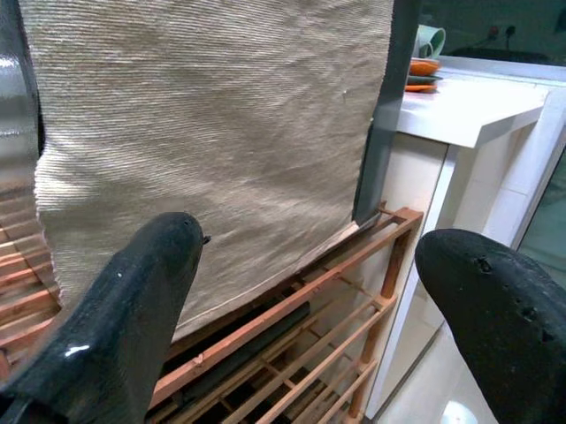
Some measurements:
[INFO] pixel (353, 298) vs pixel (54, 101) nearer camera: pixel (54, 101)
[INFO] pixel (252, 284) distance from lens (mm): 322
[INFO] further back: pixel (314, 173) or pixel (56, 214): pixel (314, 173)
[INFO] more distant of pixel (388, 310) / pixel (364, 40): pixel (388, 310)
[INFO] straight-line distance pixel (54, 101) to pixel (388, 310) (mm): 639
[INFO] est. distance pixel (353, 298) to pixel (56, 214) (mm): 569
